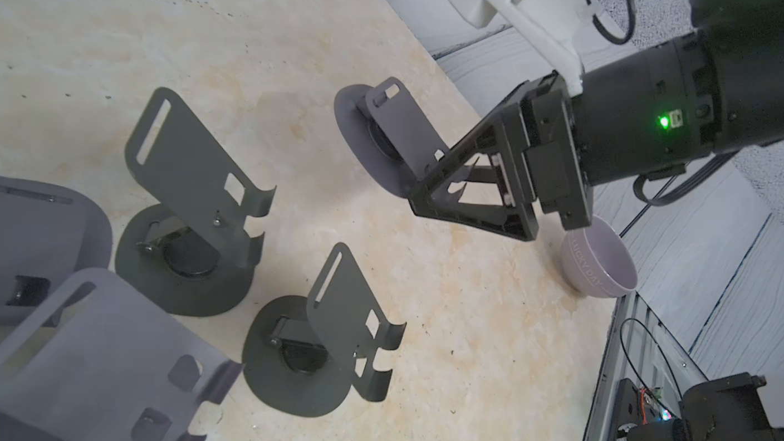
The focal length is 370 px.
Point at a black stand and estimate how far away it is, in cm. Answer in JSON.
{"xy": [284, 359], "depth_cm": 26.1}
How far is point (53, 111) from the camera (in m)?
0.25
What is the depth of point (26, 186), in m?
0.21
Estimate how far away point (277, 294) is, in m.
0.28
